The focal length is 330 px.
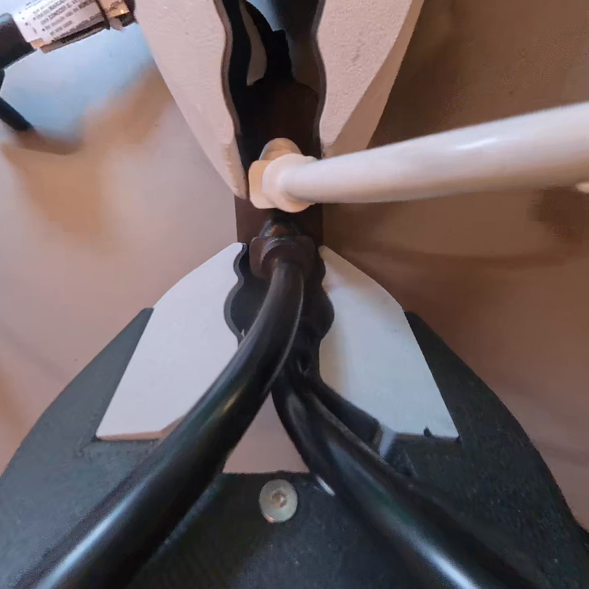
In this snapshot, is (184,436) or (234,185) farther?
(234,185)

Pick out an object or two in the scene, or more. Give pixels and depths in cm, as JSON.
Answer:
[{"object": "black connector", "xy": [277, 252], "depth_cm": 10.1}]

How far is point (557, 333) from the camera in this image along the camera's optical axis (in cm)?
19.3

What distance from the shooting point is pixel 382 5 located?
0.240 feet

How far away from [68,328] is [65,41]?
0.435ft

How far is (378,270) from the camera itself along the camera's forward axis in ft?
0.59

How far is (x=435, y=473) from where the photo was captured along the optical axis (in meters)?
0.06

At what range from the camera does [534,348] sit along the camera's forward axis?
0.635 feet

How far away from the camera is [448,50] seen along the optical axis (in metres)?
0.16

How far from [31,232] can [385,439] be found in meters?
0.19

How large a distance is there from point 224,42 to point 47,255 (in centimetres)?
14.6

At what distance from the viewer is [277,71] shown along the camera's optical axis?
0.417 ft

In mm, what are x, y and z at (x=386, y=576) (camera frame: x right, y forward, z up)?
(12, 45, -36)

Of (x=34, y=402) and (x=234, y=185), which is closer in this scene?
(x=234, y=185)

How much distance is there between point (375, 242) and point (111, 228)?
0.455ft

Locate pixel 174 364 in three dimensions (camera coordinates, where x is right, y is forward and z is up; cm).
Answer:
(-2.9, 7.7, -1.6)

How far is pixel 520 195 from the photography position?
17.9 cm

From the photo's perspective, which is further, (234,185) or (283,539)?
(234,185)
